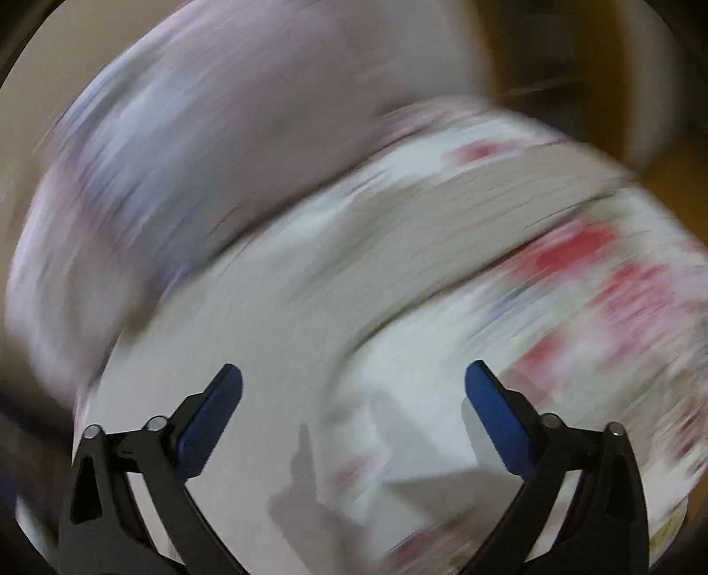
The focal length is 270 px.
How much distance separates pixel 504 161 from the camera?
0.237 m

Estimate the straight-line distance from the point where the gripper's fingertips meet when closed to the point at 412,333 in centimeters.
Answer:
6.4

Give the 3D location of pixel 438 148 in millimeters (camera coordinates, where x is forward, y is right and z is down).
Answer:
(294, 106, -173)

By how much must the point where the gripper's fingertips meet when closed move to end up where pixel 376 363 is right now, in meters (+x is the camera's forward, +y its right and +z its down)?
(0.049, 0.015, 0.014)

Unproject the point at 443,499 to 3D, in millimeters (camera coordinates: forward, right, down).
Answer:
(111, 50, 116)

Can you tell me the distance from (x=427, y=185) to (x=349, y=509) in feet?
0.933

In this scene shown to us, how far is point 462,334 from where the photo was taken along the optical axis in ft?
0.537

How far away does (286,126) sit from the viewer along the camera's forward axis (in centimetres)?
26.2

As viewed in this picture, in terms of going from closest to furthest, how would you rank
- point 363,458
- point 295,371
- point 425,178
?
point 363,458 < point 295,371 < point 425,178

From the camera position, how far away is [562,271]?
15.3 centimetres

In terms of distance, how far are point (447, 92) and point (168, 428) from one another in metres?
0.532

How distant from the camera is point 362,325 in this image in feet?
0.654

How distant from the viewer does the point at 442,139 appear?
0.992 ft

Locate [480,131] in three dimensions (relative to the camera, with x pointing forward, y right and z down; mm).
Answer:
(289, 169, -208)

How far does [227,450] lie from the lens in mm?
180

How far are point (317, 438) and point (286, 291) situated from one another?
0.143 metres

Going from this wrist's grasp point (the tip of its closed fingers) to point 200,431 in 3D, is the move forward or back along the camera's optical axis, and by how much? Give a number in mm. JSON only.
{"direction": "back", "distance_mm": 59}

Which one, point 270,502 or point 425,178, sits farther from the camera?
point 425,178

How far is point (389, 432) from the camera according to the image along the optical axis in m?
0.147

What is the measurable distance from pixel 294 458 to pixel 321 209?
25.9 cm

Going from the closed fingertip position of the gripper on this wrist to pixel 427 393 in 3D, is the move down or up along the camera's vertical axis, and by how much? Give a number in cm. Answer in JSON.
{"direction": "down", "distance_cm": 2.7}

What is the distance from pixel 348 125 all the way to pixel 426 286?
233 mm

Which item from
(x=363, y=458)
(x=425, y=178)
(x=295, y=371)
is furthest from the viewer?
(x=425, y=178)

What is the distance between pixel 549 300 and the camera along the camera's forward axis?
14.8 centimetres

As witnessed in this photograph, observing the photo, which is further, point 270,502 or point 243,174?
point 243,174

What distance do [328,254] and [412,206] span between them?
94mm

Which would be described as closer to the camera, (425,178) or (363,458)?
(363,458)
